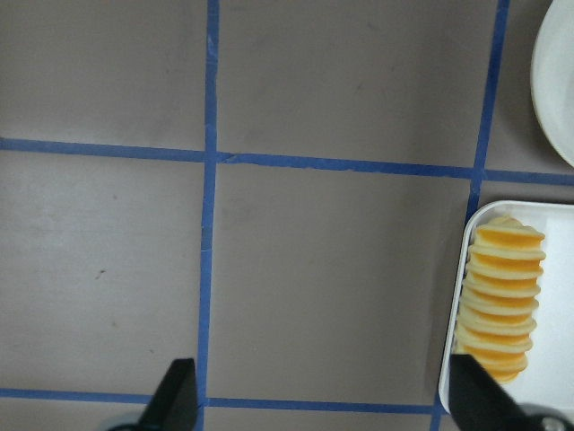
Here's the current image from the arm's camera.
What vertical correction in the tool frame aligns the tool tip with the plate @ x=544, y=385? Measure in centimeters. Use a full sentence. The gripper's vertical error to the plate @ x=544, y=385, expressed in its own frame, is 13.8 centimeters down.
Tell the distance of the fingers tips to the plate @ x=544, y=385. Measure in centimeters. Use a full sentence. The separation between the fingertips and the plate @ x=544, y=385 measures 37.4 centimeters.
